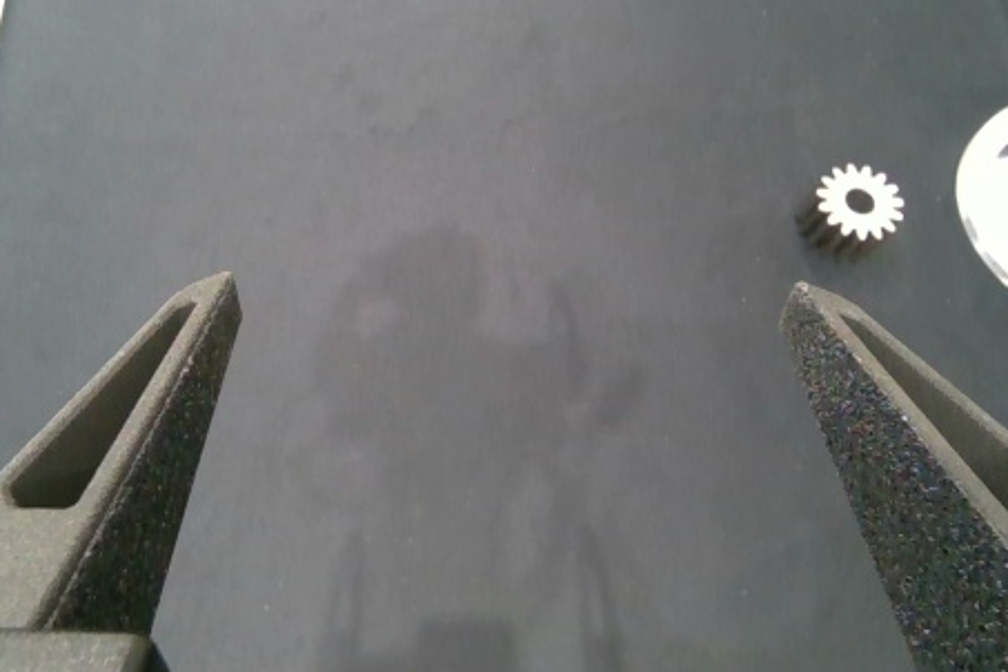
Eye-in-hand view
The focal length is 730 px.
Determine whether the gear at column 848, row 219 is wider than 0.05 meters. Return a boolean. False
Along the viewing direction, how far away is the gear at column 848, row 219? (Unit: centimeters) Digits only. 35.5
